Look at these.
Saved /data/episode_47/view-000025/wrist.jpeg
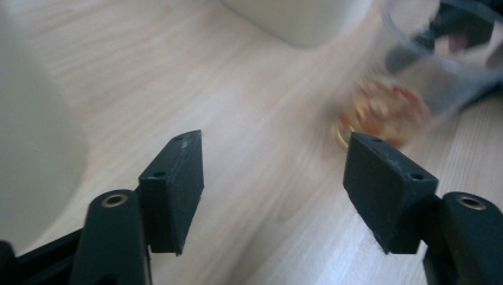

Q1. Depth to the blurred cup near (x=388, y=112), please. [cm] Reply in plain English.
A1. It's about 16.8 centimetres away.

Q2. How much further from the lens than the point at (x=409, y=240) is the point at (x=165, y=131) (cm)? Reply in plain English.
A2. Depth difference is 11.3 centimetres.

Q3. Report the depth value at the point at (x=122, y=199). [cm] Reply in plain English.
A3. 6.8 centimetres.

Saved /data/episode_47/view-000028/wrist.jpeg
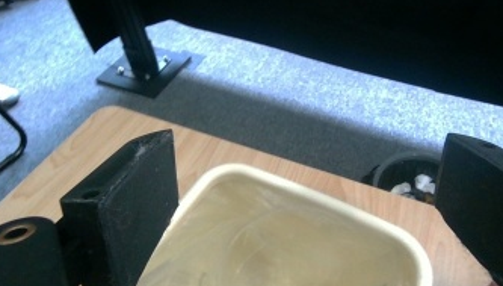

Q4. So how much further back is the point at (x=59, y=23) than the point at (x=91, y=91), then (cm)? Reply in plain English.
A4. Just about 34.9 centimetres.

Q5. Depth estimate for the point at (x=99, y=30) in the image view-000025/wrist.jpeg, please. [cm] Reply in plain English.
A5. Roughly 24.3 centimetres.

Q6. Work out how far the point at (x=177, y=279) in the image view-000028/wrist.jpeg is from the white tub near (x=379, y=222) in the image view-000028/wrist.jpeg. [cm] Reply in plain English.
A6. Best guess: 14.3 centimetres.

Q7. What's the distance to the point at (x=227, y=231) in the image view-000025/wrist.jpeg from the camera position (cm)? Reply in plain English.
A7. Roughly 15.2 centimetres from the viewpoint.

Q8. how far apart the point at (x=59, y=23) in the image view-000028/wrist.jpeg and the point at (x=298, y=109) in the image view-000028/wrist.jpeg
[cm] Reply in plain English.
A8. Around 136.6 centimetres.

